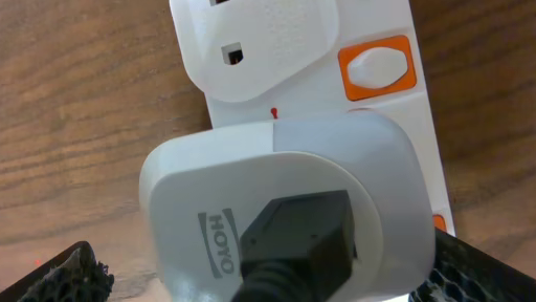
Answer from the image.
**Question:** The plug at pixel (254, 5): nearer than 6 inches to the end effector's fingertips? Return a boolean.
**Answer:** True

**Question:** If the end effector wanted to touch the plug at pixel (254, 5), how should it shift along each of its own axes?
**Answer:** 0.2 inches right, 2.6 inches up, 1.3 inches forward

